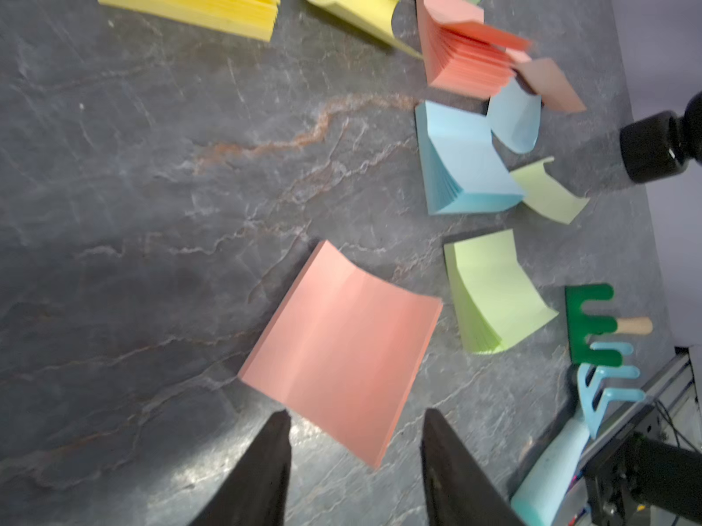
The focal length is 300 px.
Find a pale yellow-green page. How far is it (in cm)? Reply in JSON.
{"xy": [549, 198], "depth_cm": 28.7}
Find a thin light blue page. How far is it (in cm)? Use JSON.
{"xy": [514, 112], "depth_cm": 28.9}
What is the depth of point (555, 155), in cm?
33.1
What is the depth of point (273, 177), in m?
0.159
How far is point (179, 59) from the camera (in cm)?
14.2
